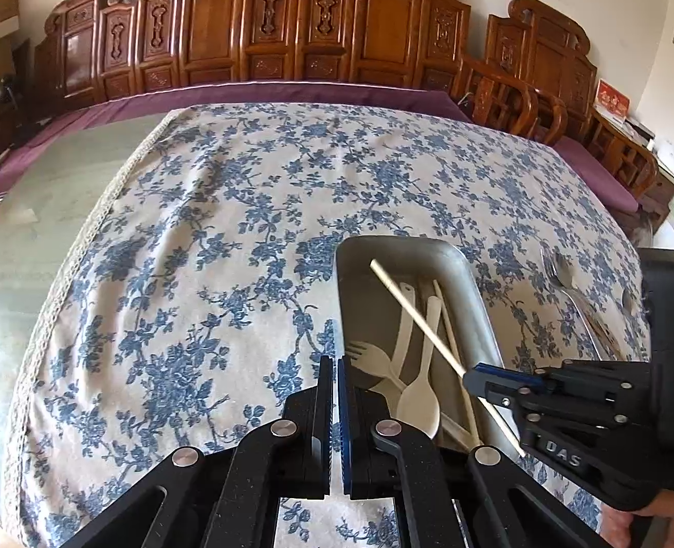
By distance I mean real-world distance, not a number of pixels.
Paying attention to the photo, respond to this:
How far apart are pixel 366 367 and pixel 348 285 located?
9.1 cm

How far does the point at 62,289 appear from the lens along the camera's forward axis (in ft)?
0.87

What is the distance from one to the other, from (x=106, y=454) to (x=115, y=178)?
40.7cm

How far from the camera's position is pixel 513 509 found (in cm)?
4.4

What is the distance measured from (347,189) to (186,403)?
31.5cm

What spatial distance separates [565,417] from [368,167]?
0.42m

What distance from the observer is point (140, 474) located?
172 millimetres

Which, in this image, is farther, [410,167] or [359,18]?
[359,18]

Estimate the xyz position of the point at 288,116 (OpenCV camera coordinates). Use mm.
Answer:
(-93, -306, 556)

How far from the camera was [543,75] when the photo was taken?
1.05 m

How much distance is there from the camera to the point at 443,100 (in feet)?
3.51

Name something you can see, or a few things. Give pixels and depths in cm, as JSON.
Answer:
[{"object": "chopstick", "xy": [411, 310], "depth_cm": 25.8}]

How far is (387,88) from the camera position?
1.08 meters

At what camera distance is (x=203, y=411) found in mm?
216

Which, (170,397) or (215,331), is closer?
(170,397)

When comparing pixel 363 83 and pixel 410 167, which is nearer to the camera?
pixel 410 167

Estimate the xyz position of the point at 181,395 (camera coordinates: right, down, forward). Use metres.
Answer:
(-0.126, 0.097, 0.221)

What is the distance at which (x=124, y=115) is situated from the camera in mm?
853
